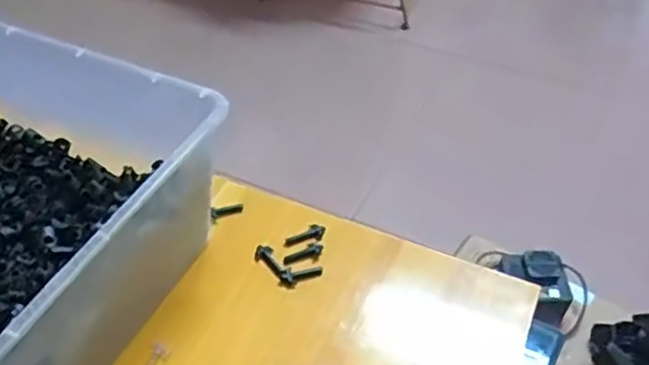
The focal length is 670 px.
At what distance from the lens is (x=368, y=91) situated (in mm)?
1964

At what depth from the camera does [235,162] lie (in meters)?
2.110

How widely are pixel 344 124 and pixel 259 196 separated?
4.870 ft

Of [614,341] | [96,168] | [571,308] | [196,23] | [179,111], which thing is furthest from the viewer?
[196,23]

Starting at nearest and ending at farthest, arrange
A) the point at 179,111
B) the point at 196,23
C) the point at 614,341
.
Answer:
the point at 179,111 < the point at 614,341 < the point at 196,23

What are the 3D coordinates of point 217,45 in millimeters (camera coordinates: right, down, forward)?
(-293, -375, 1845)

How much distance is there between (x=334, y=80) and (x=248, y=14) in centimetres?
30.2

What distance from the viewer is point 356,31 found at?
5.770ft

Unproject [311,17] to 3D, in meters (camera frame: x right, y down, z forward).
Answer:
(-0.035, -0.434, 1.772)

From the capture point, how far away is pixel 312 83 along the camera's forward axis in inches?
75.96

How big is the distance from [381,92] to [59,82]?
1.462 metres

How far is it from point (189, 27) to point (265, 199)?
52.05 inches

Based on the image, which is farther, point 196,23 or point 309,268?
point 196,23

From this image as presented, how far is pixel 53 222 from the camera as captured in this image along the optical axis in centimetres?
54.5

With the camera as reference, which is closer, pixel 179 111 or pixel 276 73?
pixel 179 111

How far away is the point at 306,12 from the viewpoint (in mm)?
1770

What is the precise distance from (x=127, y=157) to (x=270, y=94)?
137.3 centimetres

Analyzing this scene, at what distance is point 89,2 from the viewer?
1.828 meters

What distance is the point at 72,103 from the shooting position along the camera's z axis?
589 millimetres

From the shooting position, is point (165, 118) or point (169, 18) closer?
point (165, 118)

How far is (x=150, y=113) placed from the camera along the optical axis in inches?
21.71

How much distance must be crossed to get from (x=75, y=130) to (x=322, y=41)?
1257 millimetres

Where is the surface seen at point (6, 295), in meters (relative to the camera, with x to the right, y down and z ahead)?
(-0.224, 0.080, 0.474)
